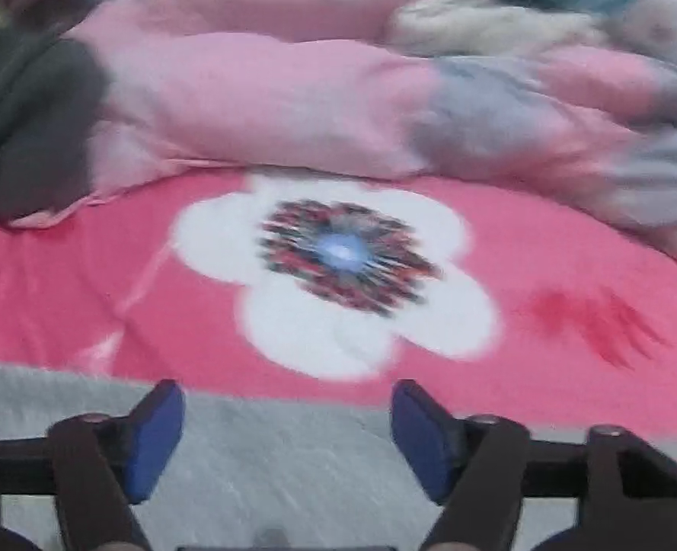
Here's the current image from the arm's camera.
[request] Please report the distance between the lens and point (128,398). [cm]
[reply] It's 24.0 cm away.
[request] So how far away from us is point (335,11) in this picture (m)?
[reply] Maybe 0.599 m.
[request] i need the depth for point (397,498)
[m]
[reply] 0.238 m.
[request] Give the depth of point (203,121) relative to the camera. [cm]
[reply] 43.6 cm from the camera.
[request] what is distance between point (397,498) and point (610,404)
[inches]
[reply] approx 7.7 in
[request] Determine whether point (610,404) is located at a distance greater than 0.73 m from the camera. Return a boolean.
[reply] false
